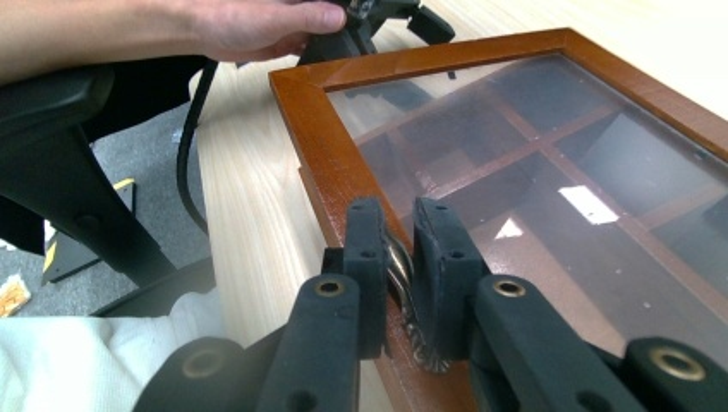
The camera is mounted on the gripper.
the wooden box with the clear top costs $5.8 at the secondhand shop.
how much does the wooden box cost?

$5.8

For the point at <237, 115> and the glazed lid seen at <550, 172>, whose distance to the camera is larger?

the point at <237, 115>

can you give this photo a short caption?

a black gripper grasps the ornate metal handle of a wooden display box on a table.

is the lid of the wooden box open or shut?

shut

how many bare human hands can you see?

one

